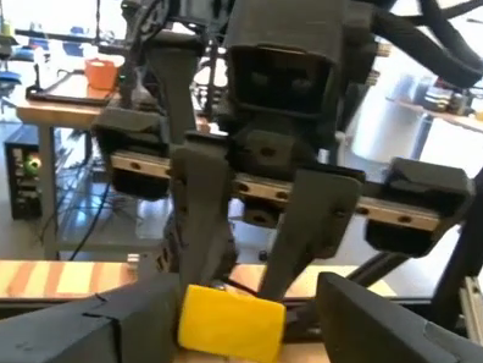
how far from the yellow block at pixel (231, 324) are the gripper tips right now It measures 1.4 centimeters.
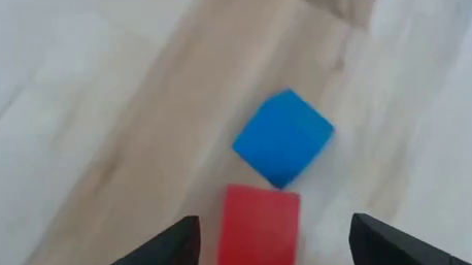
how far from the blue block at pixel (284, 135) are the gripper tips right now It measures 5.2 centimeters.
